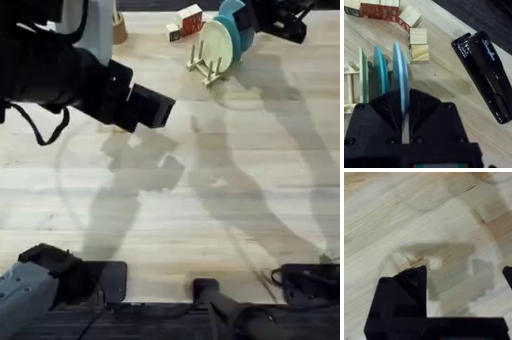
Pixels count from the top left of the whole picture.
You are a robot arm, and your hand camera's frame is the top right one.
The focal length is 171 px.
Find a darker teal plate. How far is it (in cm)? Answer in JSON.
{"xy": [379, 67], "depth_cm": 21.6}
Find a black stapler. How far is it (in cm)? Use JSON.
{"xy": [486, 74], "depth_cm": 29.9}
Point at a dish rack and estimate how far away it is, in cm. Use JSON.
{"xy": [350, 88], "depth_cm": 30.2}
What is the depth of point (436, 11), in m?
0.338
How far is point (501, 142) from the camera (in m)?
0.328
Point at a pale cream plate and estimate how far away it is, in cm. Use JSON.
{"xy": [362, 70], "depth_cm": 20.7}
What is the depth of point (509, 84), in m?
0.284
